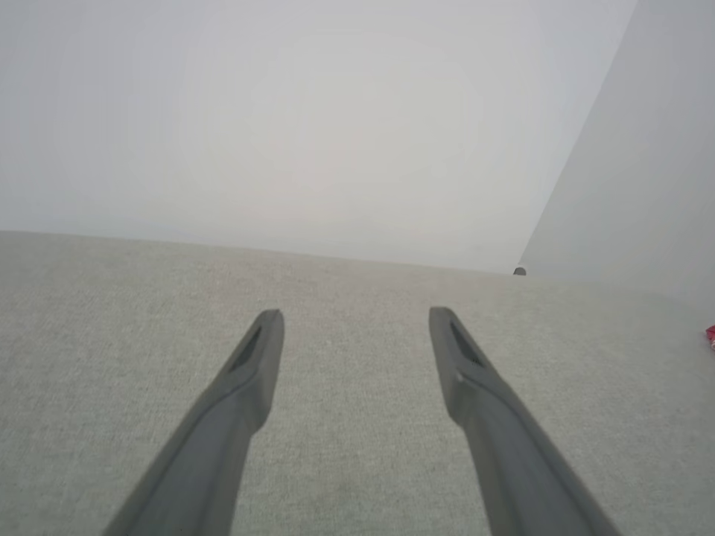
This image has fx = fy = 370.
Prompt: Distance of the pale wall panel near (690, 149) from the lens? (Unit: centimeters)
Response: Its depth is about 70.2 centimeters.

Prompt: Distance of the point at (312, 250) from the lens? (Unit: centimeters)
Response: Its depth is about 64.8 centimeters.

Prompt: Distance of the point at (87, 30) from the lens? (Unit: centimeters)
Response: Its depth is about 42.7 centimeters.

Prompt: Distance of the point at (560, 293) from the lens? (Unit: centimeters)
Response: Its depth is about 45.3 centimeters.

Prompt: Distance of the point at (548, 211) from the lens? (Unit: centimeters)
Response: Its depth is about 71.7 centimeters.

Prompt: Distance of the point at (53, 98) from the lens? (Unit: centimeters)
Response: Its depth is about 46.2 centimeters.

